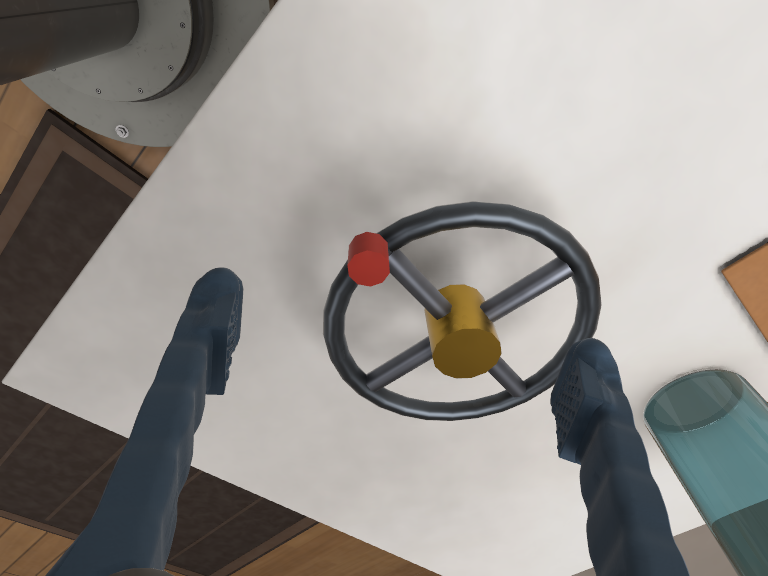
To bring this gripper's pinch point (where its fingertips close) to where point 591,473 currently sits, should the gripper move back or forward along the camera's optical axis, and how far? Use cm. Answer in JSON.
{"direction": "back", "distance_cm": 5.2}

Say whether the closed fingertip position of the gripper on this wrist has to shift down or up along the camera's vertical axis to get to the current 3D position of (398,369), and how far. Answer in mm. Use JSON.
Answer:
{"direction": "down", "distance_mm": 27}

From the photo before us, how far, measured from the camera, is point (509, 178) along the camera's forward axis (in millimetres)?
261

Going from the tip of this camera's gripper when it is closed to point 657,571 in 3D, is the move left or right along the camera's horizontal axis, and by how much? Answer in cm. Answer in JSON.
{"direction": "right", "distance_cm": 4.5}

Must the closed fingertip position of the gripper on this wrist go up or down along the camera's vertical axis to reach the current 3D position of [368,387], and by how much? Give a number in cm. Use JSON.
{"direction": "down", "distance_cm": 4.0}

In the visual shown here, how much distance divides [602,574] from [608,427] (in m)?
0.040

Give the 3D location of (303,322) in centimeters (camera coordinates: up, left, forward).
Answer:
(-2.5, 5.8, 31.9)

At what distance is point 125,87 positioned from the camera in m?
0.792

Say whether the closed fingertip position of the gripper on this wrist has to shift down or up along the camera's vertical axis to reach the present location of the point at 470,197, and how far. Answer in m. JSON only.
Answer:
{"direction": "up", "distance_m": 0.074}

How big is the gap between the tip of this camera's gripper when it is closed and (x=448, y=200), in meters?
0.122

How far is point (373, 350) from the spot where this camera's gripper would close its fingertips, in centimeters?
16.5

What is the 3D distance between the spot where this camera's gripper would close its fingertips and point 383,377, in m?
0.090

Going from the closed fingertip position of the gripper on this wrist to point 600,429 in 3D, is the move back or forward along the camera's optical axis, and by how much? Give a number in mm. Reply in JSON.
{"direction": "back", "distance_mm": 48}

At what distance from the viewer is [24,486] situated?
67.14 inches

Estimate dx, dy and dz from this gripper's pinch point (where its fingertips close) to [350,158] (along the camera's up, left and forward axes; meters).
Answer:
(0.093, 0.026, 0.075)

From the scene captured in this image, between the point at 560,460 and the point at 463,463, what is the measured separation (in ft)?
0.310

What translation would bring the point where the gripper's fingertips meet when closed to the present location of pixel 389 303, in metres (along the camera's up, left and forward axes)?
(0.009, 0.003, 0.136)

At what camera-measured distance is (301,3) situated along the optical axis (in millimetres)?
207

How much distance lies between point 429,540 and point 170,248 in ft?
1.434

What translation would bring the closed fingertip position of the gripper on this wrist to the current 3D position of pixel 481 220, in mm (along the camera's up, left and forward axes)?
(50, -37, 25)
